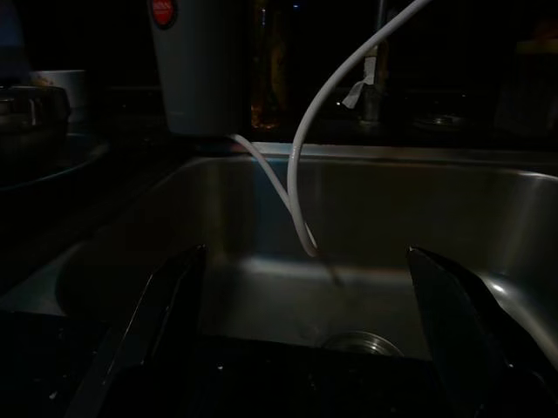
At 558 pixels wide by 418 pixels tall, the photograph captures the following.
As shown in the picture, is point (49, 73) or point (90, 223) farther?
point (49, 73)

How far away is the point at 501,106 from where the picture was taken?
517 millimetres

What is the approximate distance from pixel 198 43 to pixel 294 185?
0.228 m

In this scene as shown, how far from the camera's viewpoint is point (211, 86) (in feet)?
1.536

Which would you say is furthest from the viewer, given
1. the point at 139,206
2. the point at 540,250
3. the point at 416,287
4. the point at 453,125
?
the point at 453,125

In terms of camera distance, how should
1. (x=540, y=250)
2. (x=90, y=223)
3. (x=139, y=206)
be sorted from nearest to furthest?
(x=90, y=223) < (x=139, y=206) < (x=540, y=250)

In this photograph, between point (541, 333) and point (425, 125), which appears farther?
point (425, 125)

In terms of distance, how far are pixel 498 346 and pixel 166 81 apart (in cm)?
49.2

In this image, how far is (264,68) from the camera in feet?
1.646

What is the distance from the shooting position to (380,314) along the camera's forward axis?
19.54 inches

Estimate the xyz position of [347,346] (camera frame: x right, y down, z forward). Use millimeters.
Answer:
(90, 185, 449)

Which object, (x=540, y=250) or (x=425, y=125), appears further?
(x=425, y=125)

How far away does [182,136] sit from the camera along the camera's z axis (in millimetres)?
503

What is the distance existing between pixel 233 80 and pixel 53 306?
1.189 feet

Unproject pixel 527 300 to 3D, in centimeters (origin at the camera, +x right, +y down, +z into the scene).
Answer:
(32.5, 12.8, 45.4)

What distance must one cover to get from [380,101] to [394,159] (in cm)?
8.8

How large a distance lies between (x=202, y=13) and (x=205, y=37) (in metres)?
0.026

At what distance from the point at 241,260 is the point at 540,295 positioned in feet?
1.344

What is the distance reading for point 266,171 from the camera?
0.512m

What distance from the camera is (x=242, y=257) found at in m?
0.557

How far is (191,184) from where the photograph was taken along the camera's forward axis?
1.571 feet

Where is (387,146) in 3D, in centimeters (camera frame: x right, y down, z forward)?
(15.8, -8.1, 50.7)

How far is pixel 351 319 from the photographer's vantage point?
490 millimetres
